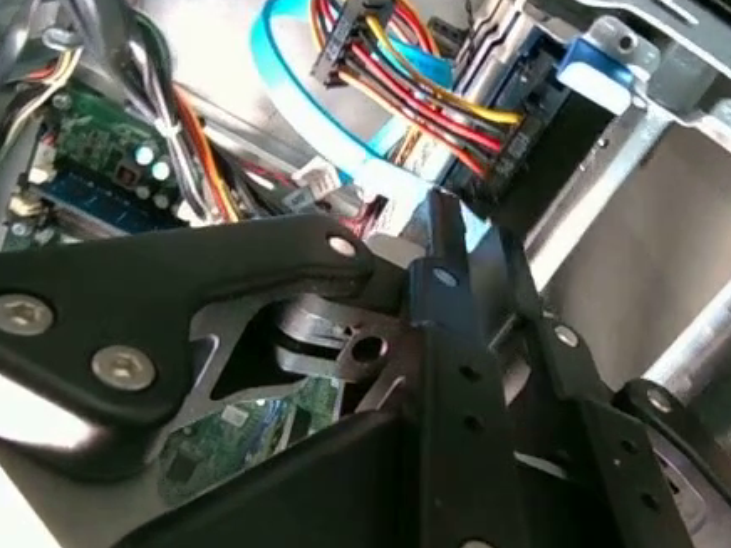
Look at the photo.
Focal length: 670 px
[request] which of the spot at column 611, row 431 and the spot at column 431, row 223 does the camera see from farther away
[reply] The spot at column 431, row 223, it's more distant.
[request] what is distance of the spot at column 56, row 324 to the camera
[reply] About 7.5 cm from the camera.
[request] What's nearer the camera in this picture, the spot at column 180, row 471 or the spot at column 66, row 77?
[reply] The spot at column 66, row 77 is closer.
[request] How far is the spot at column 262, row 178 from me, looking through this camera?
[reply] Around 33.0 cm.
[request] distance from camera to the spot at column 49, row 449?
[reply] About 7.0 cm.
